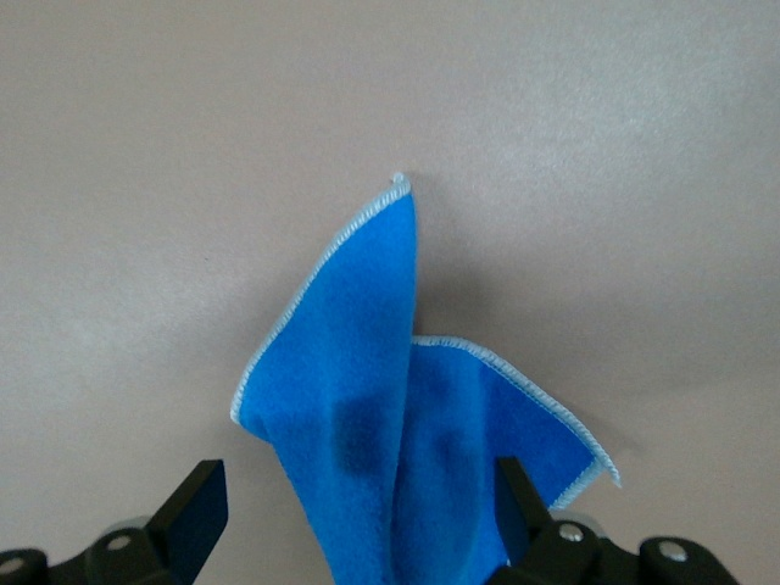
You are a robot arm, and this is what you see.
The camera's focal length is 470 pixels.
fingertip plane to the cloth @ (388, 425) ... 0.5 in.
